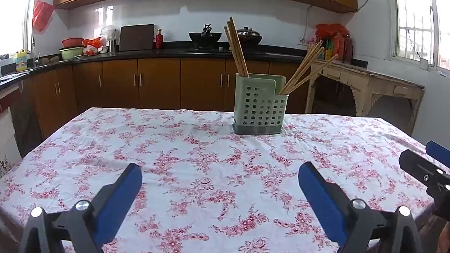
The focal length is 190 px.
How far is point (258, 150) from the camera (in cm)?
40.0
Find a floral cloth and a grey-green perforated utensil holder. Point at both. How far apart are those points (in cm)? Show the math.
Floral cloth: pixel (220, 225), depth: about 21.6 cm
Grey-green perforated utensil holder: pixel (260, 109), depth: about 45.3 cm
Offset across the image: about 18.1 cm
Depth offset = 45.3 - 21.6 = 23.7 cm
Total distance = sqrt(offset across the image^2 + depth offset^2) = sqrt(18.1^2 + 23.7^2) = 29.8 cm
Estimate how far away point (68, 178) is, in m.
0.245
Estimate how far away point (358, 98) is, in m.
0.926
